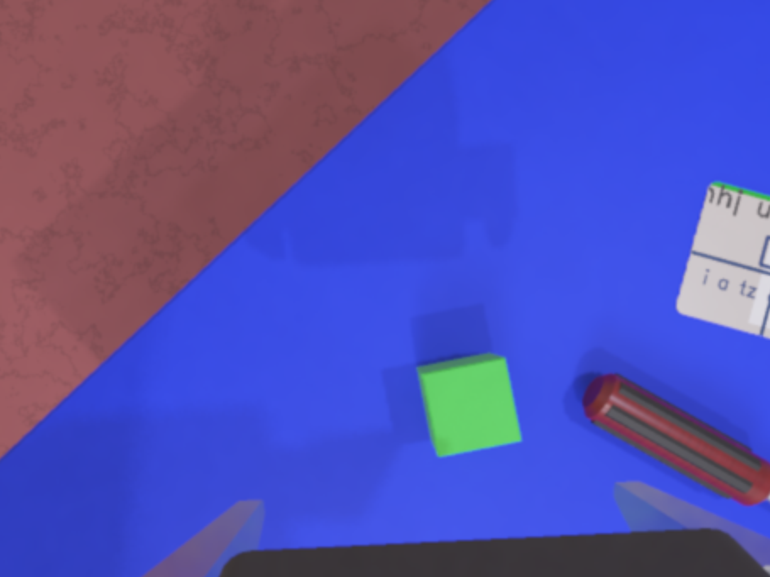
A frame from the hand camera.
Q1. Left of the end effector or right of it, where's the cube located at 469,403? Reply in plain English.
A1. Horizontally, the cube located at 469,403 is offset from the gripper to the right.

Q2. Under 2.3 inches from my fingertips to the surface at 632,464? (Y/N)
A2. N

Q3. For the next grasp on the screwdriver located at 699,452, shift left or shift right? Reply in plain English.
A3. The lateral correction needed for the screwdriver located at 699,452 is to the right.

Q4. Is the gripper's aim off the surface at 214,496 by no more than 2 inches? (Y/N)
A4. N

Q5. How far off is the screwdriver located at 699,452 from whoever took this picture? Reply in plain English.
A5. The z-distance from the camera to the screwdriver located at 699,452 is 8.1 inches.

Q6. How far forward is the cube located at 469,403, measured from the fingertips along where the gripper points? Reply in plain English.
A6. The axial distance from the jaws to the cube located at 469,403 is 2.8 inches.

